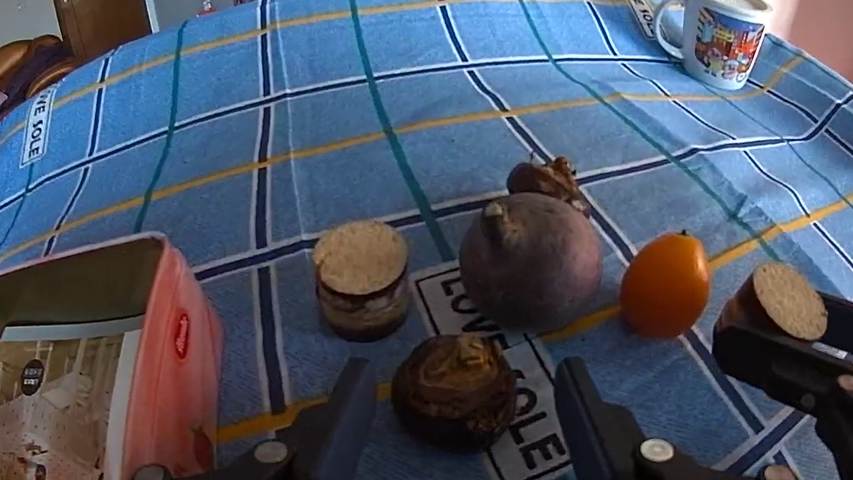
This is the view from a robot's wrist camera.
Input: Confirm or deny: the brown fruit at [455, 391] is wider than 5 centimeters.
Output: no
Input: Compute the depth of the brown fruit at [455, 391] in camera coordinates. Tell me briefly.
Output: The brown fruit at [455, 391] appears at a camera distance of 11.6 centimeters.
